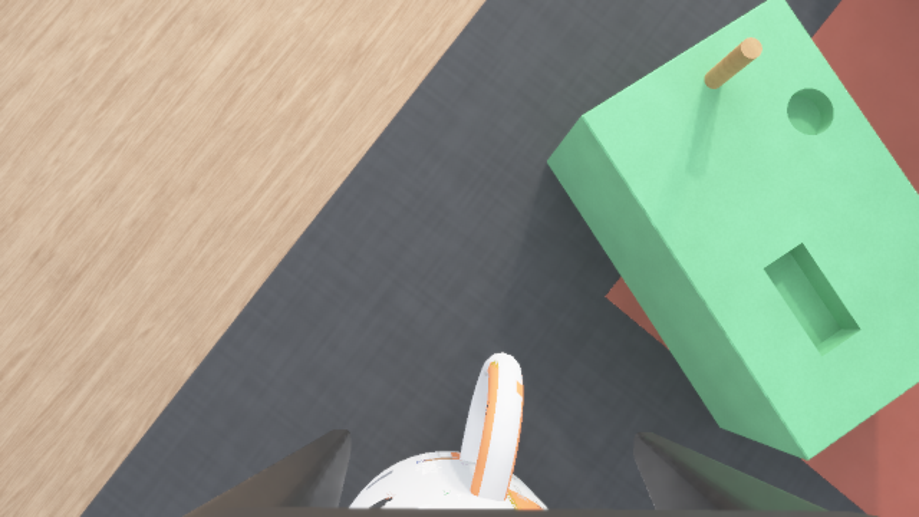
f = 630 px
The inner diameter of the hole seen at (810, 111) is 15 millimeters.
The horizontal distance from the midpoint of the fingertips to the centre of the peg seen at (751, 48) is 125 millimeters.
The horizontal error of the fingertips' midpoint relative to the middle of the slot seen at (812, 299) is 108 millimeters.
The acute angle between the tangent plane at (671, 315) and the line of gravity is 0 degrees.
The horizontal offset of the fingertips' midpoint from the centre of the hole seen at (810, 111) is 139 millimeters.
